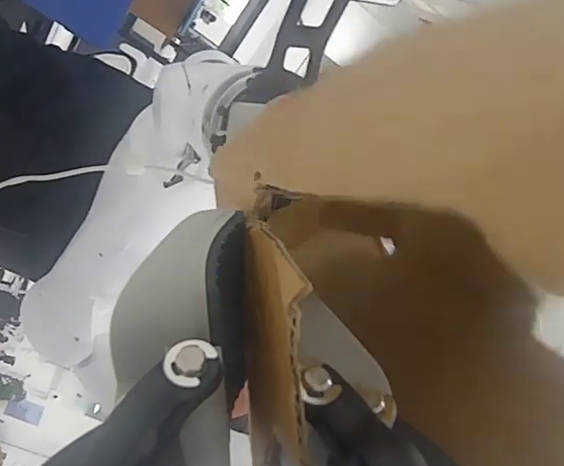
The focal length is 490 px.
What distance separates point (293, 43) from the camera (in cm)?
29.8

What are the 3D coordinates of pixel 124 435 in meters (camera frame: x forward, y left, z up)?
(0.076, 0.026, -0.033)

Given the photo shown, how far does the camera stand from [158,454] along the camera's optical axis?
77mm

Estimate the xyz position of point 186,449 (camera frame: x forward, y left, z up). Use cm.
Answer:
(8.4, 1.7, -3.9)

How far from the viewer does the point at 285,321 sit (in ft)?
0.326

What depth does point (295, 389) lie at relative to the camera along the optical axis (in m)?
0.092

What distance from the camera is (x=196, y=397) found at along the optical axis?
0.086 meters

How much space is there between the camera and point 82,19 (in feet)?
1.799

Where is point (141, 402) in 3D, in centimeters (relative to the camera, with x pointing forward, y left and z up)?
(8.3, 2.5, -3.0)

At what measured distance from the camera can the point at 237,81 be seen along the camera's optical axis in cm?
34.0

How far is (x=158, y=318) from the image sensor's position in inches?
4.39

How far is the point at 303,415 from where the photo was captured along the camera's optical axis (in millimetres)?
90
